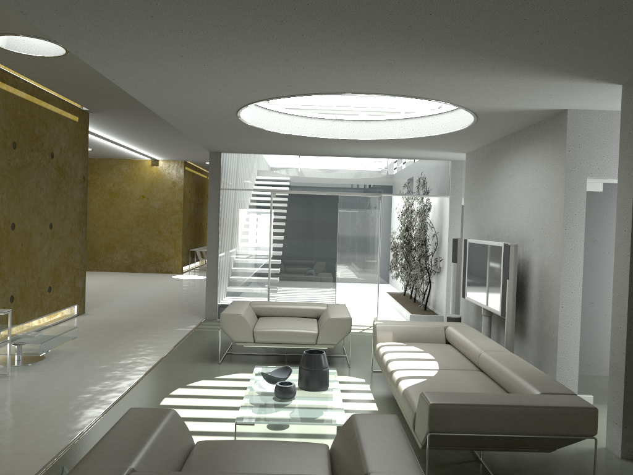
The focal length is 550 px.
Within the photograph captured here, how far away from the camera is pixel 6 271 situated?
6658 mm

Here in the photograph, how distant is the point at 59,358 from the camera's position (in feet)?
20.2

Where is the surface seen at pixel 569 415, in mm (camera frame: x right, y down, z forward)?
(1495, 1050, 3237)

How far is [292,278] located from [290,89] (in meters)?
4.71

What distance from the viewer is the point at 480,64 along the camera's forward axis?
3636mm

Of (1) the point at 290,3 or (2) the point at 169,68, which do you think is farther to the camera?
(2) the point at 169,68

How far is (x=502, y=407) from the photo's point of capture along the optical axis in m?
3.23

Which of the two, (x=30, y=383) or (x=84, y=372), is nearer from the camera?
(x=30, y=383)

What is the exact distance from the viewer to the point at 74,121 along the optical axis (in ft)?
27.7

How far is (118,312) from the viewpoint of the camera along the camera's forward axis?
9236 mm

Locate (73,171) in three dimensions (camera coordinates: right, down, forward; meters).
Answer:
(-3.75, -1.02, 8.45)

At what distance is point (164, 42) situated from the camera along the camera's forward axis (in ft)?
11.1

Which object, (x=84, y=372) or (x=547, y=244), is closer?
(x=547, y=244)

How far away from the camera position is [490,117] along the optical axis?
536 cm

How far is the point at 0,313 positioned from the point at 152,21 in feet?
12.0

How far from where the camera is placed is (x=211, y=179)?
8814mm

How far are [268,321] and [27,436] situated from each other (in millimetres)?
3013

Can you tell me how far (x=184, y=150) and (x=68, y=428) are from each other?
33.4 feet

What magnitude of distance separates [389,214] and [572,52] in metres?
11.7

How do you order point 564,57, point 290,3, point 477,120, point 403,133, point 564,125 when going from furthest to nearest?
point 403,133, point 477,120, point 564,125, point 564,57, point 290,3

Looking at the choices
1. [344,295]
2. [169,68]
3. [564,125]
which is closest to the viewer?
[169,68]

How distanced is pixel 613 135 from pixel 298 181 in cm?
491

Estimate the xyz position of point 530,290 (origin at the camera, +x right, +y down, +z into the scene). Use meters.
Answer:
(2.18, 0.54, 5.59)
